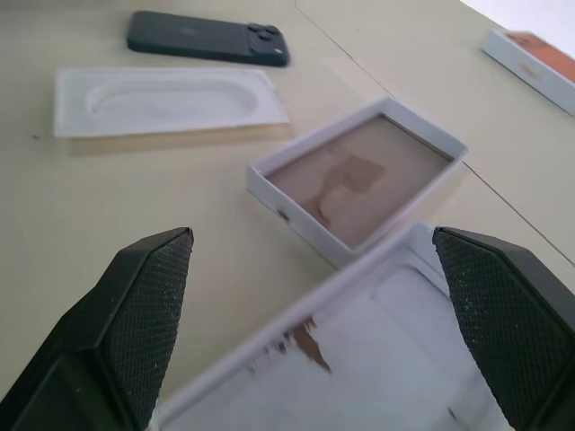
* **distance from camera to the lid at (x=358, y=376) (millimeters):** 180
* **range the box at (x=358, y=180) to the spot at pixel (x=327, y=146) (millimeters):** 43
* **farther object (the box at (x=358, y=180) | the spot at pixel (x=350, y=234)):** box at (x=358, y=180)
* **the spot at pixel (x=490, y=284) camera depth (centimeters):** 7.5
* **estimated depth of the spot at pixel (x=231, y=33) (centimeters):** 38.2
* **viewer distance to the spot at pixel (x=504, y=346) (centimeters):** 7.0
